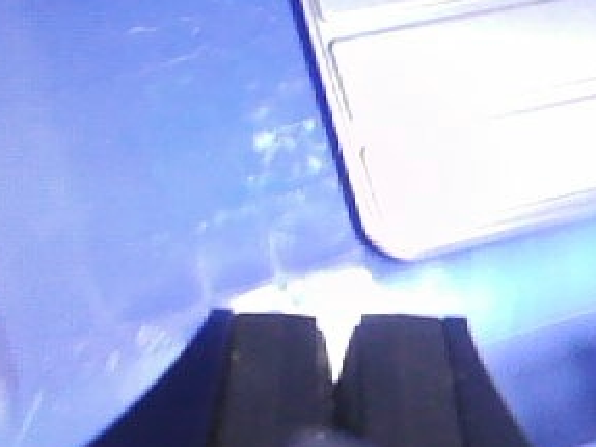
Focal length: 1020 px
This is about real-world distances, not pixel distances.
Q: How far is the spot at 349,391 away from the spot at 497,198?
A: 30.4 centimetres
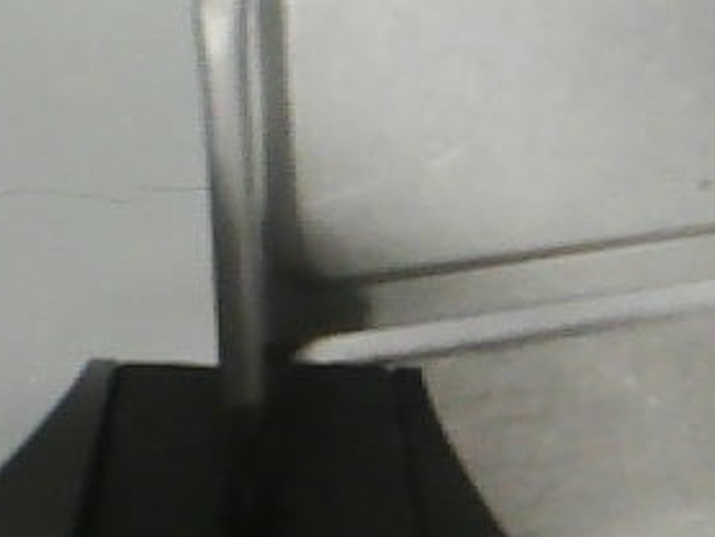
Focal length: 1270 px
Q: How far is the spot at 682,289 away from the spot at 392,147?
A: 3.7 centimetres
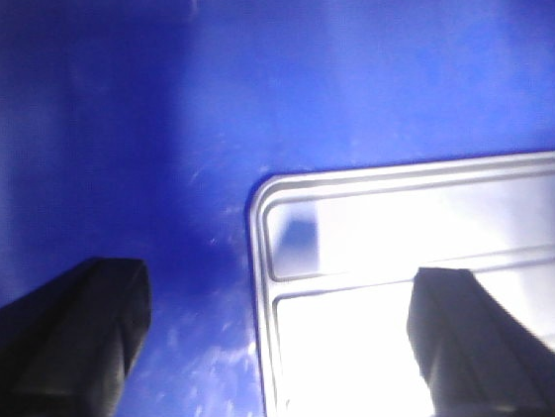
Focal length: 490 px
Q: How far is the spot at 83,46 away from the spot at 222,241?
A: 10.9 centimetres
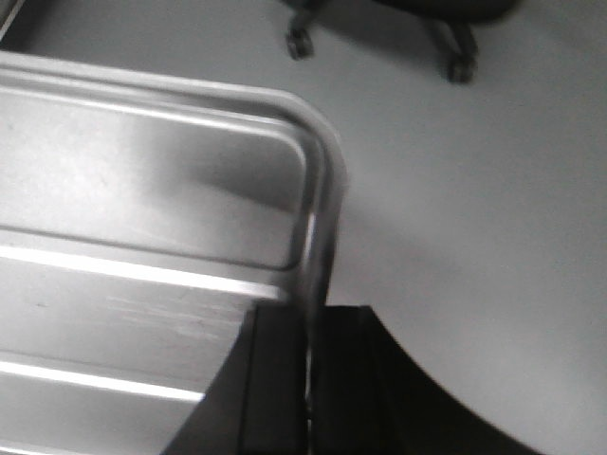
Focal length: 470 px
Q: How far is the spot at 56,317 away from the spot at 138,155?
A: 5.3 centimetres
